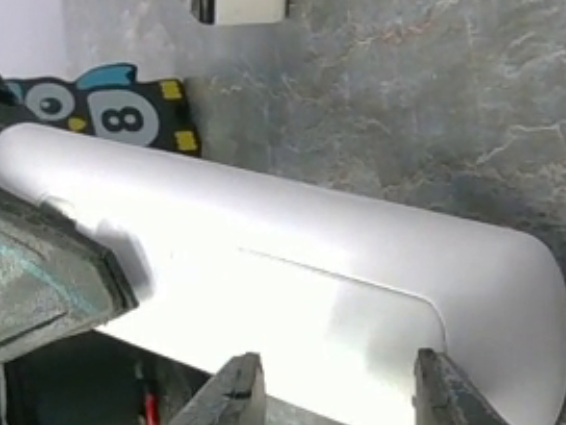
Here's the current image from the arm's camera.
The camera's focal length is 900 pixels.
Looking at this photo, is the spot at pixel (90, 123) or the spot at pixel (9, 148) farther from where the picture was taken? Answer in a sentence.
Looking at the spot at pixel (90, 123) and the spot at pixel (9, 148), the one further back is the spot at pixel (90, 123).
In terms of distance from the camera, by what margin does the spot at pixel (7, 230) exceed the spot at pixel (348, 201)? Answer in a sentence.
How much farther the spot at pixel (7, 230) is than the spot at pixel (348, 201) from the camera: 31 mm.
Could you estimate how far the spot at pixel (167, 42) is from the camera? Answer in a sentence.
The estimated depth of the spot at pixel (167, 42) from the camera is 382 mm.
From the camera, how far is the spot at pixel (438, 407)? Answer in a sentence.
The z-distance from the camera to the spot at pixel (438, 407) is 113 mm.
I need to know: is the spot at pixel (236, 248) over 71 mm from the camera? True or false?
true
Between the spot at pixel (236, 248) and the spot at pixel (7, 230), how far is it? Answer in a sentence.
The real-world distance between the spot at pixel (7, 230) and the spot at pixel (236, 248) is approximately 56 mm.
